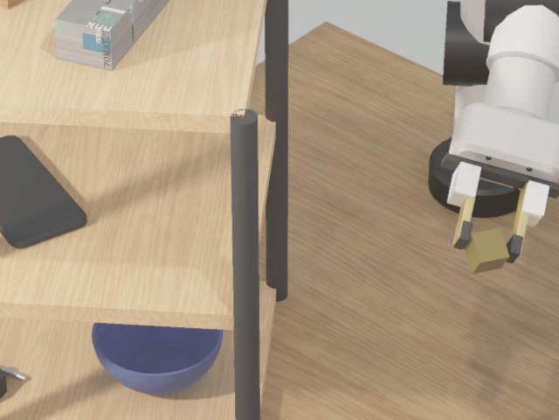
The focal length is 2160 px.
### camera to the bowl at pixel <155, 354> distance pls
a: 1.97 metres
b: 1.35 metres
a

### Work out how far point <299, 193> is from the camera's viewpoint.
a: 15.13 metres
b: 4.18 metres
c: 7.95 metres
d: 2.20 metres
d

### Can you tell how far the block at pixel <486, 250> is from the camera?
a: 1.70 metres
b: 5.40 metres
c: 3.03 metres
a

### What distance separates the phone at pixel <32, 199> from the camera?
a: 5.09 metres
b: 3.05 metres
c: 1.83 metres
c

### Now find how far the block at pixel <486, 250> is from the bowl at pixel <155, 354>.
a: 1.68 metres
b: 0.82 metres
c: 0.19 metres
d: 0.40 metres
d

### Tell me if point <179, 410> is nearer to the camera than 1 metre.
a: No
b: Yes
a

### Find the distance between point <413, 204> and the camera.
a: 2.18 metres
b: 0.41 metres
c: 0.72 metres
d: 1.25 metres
a

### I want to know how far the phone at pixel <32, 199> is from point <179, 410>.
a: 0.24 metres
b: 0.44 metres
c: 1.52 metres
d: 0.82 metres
a

